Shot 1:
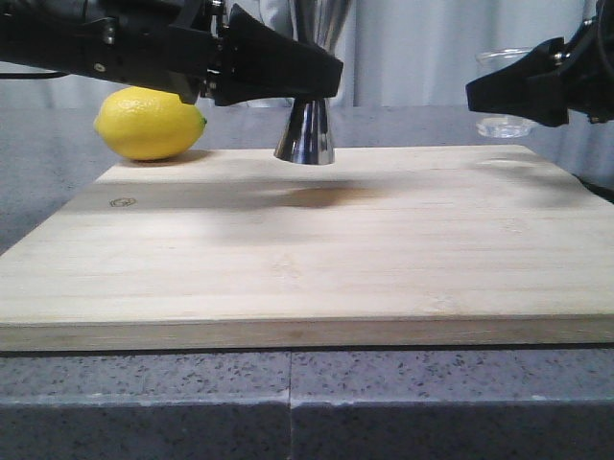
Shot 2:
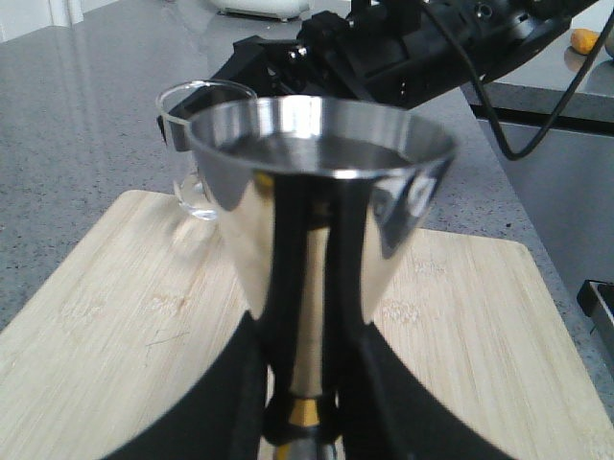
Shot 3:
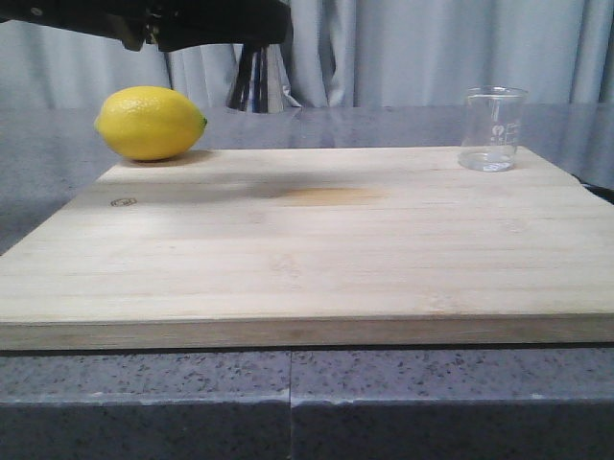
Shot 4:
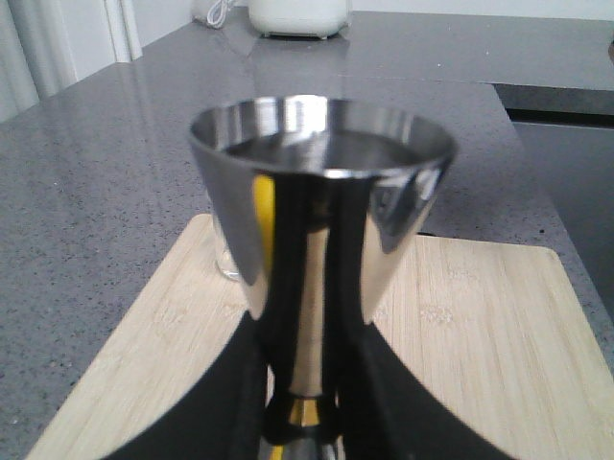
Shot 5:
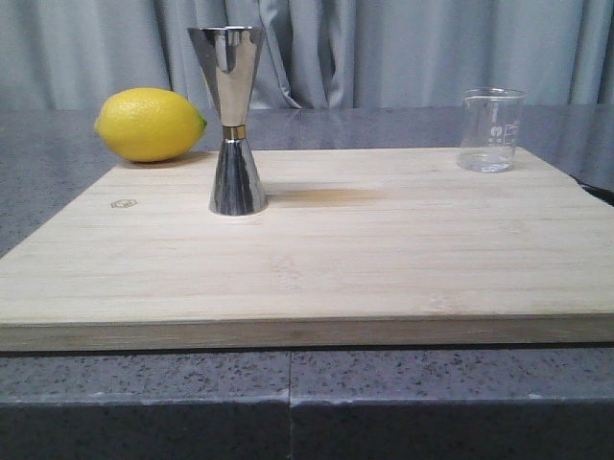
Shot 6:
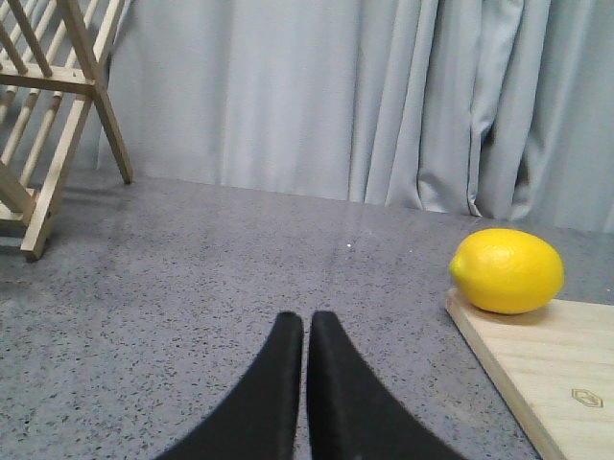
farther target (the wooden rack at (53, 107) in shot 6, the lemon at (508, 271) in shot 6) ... the wooden rack
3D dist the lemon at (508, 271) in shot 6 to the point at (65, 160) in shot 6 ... 15.4 inches
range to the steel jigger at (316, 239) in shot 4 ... 2.8 inches
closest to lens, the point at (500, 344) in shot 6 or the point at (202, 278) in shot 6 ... the point at (500, 344) in shot 6
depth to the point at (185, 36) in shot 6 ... 25.9 inches
